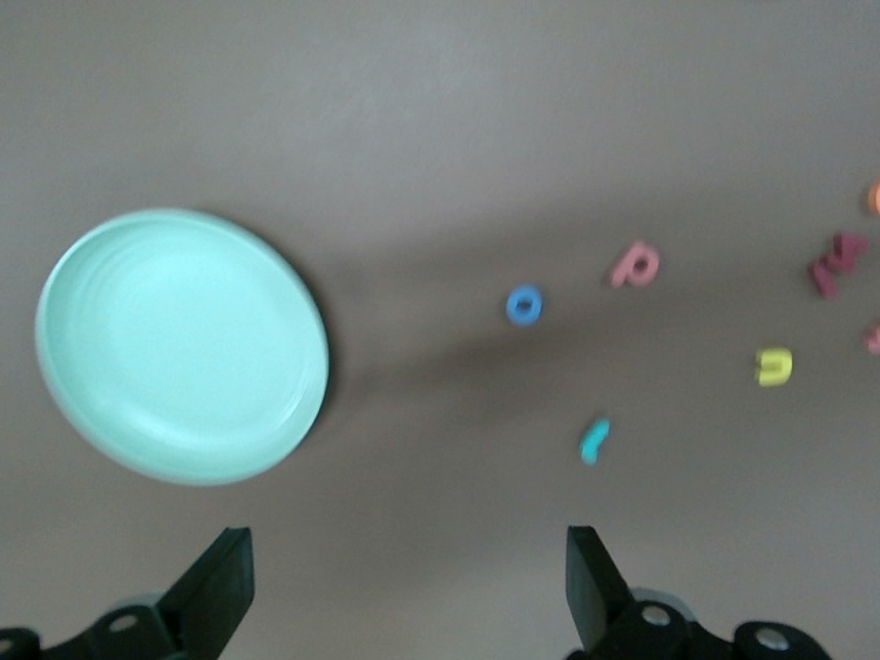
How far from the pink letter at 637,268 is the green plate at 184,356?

333 millimeters

